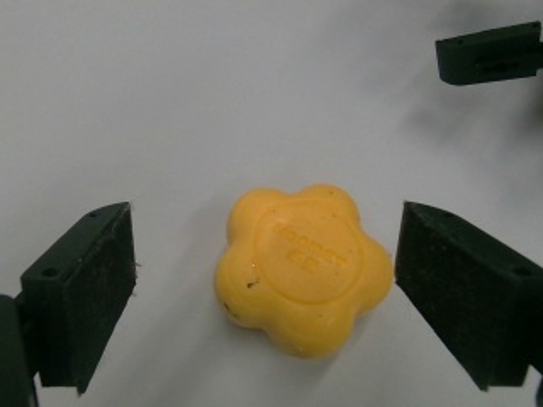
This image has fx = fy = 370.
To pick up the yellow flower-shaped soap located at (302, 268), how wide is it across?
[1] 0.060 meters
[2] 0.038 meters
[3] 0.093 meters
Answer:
1
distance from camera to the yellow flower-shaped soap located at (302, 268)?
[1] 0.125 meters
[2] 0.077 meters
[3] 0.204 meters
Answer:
1
